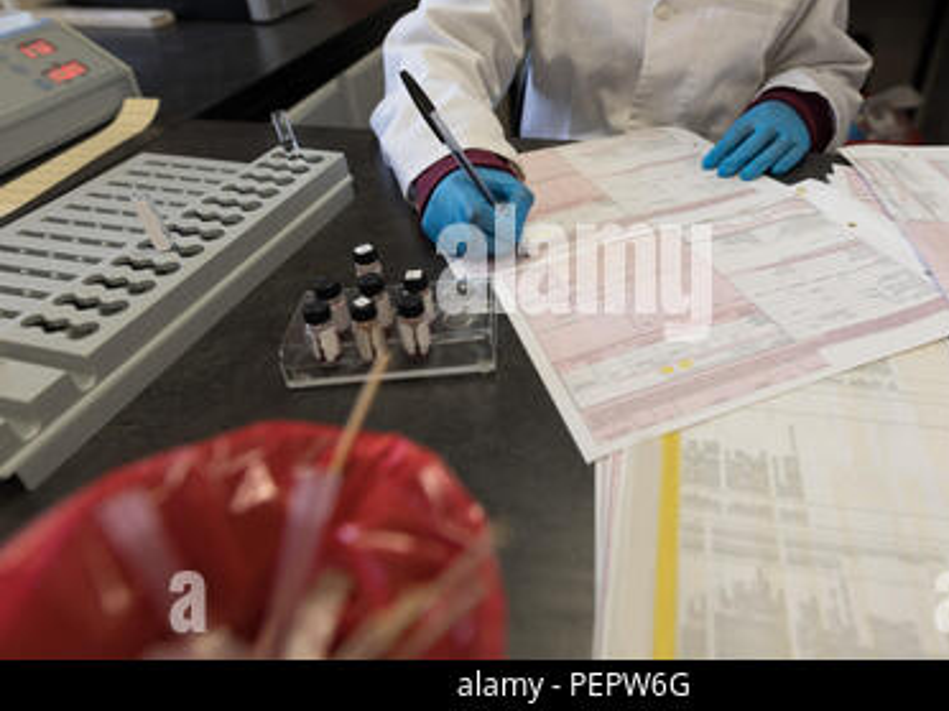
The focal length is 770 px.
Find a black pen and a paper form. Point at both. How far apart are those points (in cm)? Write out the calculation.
Black pen: at (445, 136), depth: about 51.5 cm
Paper form: at (838, 531), depth: about 33.0 cm
Gap across the image: about 28.9 cm
Depth gap = 51.5 - 33.0 = 18.5 cm
Total distance = sqrt(gap across the image^2 + depth gap^2) = sqrt(28.9^2 + 18.5^2) = 34.3 cm
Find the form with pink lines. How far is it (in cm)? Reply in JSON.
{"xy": [741, 332], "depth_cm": 42.8}
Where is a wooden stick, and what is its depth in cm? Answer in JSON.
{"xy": [358, 414], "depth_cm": 31.8}
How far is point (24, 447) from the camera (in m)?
0.345
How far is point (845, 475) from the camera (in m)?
0.351
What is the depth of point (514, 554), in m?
0.321
